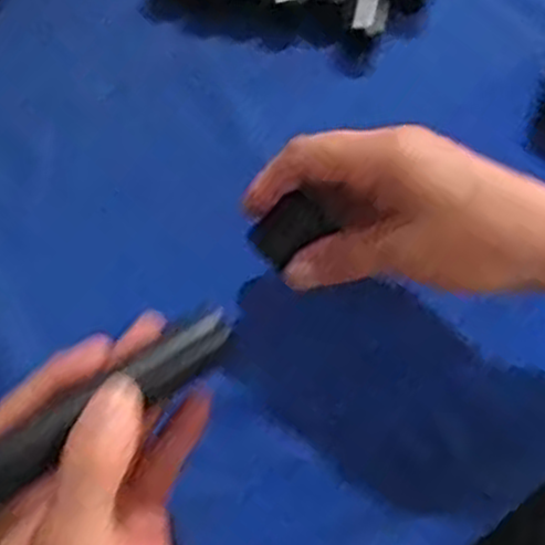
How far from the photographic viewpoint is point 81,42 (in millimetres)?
540

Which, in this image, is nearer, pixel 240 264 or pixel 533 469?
pixel 533 469

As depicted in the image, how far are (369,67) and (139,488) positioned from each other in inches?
11.33

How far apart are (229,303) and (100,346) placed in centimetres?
12.5

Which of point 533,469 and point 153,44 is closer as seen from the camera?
point 533,469

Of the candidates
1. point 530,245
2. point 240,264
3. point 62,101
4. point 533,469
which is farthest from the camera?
point 62,101

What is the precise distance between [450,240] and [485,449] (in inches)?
4.66

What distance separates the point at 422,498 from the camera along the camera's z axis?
432 mm

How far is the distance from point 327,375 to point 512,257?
0.123 metres

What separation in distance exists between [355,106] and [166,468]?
9.90 inches

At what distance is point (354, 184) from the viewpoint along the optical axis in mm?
395

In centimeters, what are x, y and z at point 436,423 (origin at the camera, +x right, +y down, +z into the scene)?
(8.2, 7.6, 44.4)

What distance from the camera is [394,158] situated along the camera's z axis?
1.274 ft

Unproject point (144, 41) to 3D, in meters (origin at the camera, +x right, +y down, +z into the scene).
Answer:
(-0.080, -0.144, 0.539)

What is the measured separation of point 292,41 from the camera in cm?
52.3

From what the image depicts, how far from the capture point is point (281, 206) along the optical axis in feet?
1.377

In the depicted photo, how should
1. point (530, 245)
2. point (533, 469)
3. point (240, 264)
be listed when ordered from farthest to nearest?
1. point (240, 264)
2. point (533, 469)
3. point (530, 245)

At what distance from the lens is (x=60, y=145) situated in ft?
1.689

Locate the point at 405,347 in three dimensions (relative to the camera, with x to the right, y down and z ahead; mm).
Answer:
(69, 39, 454)

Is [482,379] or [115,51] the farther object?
[115,51]

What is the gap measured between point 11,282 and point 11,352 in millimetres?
41

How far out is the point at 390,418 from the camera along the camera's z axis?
17.56 inches

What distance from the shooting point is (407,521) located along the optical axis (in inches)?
16.82
